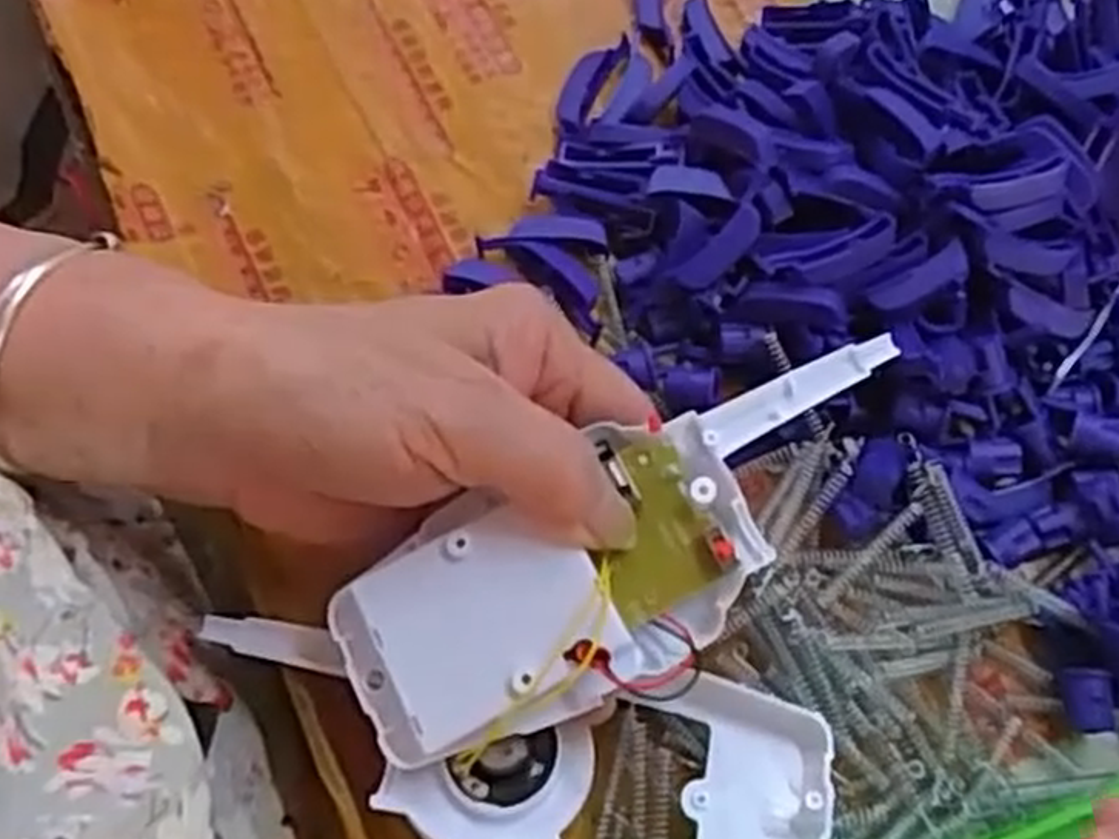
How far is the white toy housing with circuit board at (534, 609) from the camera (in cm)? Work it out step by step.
Endpoints: (245, 657), (892, 338)
Actual size: about 19.1 cm
Apparent size = sqrt((892 - 245)^2 + (657 - 338)^2) = 721 px
Focal length: about 1120 px
Depth = focal length * actual size / apparent size = 1120 * 19.1 / 721 = 29.7 cm
